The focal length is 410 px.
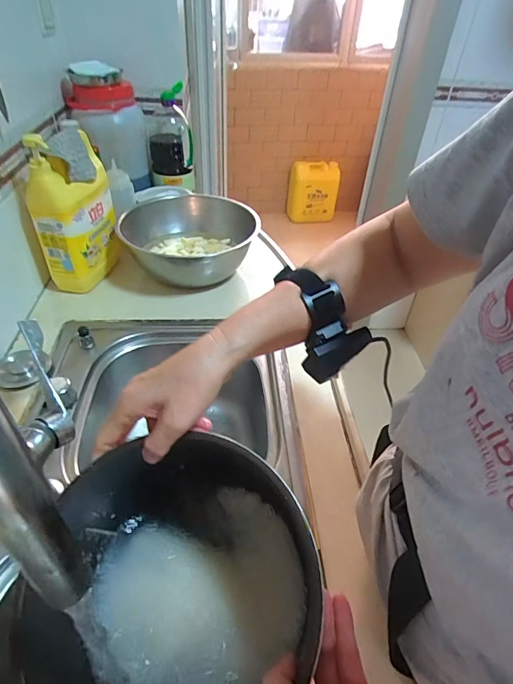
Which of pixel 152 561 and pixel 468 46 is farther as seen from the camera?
pixel 468 46

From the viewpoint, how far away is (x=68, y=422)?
1.595ft

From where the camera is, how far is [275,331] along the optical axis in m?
0.360

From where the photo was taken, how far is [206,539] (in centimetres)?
45.7

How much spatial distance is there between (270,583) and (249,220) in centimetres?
73.2

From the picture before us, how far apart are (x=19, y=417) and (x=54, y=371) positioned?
0.088 m

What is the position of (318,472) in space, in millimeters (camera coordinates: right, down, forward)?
(84, 176, 551)

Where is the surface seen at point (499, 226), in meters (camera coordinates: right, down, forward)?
(0.162, -0.077, 0.271)

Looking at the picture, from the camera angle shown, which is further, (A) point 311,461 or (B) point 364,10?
(B) point 364,10

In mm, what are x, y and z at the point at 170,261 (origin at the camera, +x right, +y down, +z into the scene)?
(-154, -146, 734)

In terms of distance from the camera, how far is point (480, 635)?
25.8 cm

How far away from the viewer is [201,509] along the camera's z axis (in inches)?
18.39

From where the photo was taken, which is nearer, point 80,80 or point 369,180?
point 80,80

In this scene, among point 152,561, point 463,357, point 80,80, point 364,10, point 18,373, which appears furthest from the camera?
point 364,10

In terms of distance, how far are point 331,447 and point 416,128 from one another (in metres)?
1.214

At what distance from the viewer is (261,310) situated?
360 millimetres

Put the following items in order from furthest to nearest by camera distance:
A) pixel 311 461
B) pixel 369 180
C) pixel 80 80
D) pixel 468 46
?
pixel 369 180 > pixel 468 46 > pixel 80 80 > pixel 311 461

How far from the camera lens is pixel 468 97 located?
4.266 feet

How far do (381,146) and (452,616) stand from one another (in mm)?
1493

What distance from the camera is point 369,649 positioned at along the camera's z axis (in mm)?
395

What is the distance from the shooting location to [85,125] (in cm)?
85.4

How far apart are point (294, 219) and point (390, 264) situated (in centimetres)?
232.0

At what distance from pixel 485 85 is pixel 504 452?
4.886 feet
